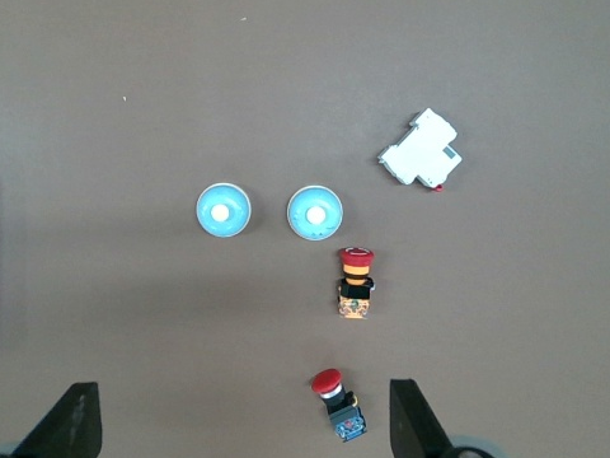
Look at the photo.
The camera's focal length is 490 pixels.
the surface at (350,372) camera depth (cm): 61.0
the surface at (357,150) depth (cm): 57.2
estimated depth of the surface at (507,323) (cm): 60.0
the surface at (507,323) distance from the surface at (332,285) (cm): 21.3
the surface at (332,285) z distance from camera (cm): 59.5
the surface at (197,411) depth estimate (cm): 61.9
the surface at (207,224) depth estimate (cm): 55.1
